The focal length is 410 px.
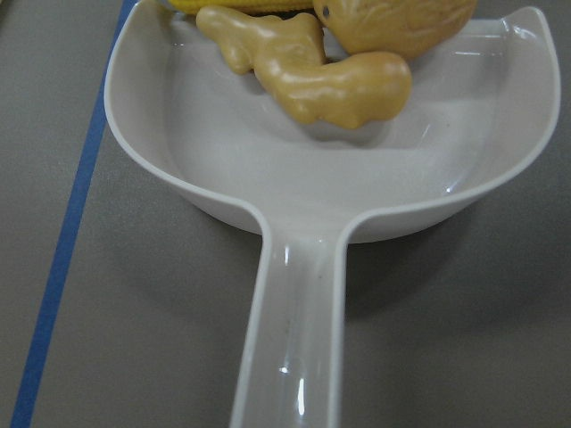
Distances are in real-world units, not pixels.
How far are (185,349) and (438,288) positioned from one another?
0.127m

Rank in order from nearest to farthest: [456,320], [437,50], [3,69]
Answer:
[456,320] → [437,50] → [3,69]

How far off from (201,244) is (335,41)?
0.139 meters

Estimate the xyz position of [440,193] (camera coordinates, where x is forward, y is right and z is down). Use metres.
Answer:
(0.218, 0.081, -0.012)

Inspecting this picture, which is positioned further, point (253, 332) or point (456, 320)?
point (456, 320)

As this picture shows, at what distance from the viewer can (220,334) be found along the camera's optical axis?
0.204 meters

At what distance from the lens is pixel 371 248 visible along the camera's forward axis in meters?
0.213

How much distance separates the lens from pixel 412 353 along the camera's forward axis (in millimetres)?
193

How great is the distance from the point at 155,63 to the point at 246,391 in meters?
0.206

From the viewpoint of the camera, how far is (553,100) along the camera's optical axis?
18.4 cm

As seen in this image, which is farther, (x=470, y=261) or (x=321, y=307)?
(x=470, y=261)

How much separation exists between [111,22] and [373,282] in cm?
24.6

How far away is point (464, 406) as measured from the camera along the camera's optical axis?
0.184 m

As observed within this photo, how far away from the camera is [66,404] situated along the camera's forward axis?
197mm

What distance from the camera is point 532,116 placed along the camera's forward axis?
19.9 centimetres

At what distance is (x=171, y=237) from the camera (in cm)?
22.4

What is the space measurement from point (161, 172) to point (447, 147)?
15.3cm

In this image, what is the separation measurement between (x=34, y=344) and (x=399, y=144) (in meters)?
0.219

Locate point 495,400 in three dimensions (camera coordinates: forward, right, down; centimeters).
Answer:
(18.3, 9.3, 8.2)

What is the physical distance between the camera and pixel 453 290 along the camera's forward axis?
202mm

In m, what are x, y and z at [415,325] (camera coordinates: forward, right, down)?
(0.197, 0.062, 0.052)

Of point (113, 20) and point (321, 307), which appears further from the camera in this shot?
point (113, 20)

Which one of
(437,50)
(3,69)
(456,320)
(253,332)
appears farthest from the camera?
(3,69)
